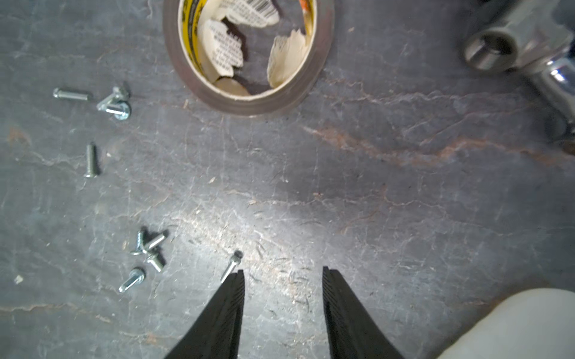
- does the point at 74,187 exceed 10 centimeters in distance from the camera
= yes
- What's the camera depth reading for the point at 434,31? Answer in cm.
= 12.8
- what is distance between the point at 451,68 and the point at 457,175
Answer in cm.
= 6.6
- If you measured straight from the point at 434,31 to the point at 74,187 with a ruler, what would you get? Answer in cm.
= 27.5
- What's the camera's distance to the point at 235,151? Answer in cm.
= 14.4
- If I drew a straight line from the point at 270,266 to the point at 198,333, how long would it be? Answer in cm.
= 9.2
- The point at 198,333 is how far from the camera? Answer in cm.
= 6.3
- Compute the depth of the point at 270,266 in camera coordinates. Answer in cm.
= 15.2
